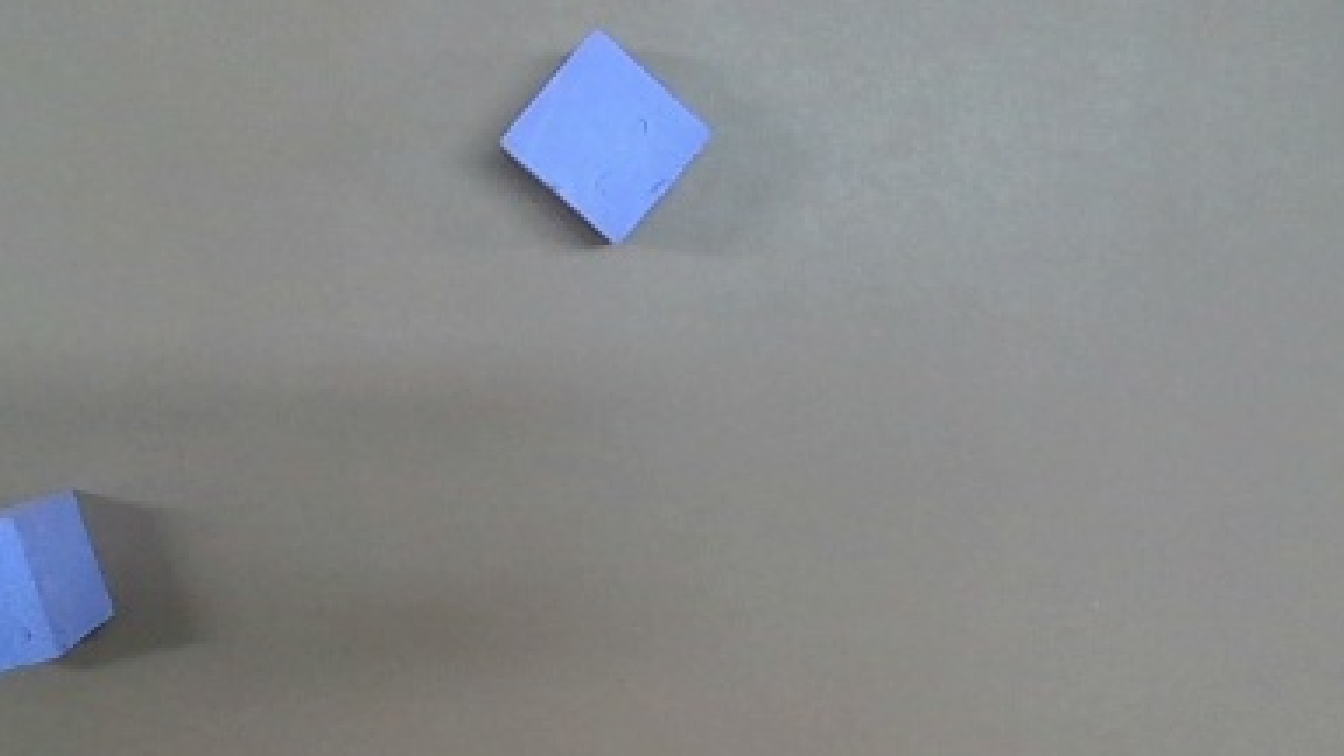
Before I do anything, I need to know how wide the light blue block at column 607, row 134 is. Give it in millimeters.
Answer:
about 60 mm
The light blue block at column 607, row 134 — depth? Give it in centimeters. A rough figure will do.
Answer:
about 53 cm
